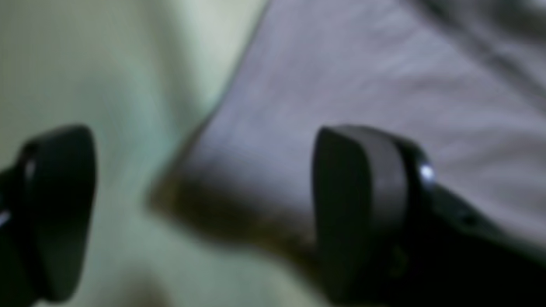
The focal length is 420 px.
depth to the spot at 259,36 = 231 millimeters
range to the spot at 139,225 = 173 millimeters
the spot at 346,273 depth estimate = 90 millimeters
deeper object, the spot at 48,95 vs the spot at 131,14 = The spot at 131,14
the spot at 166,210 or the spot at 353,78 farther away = The spot at 353,78
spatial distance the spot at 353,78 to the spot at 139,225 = 143 millimeters
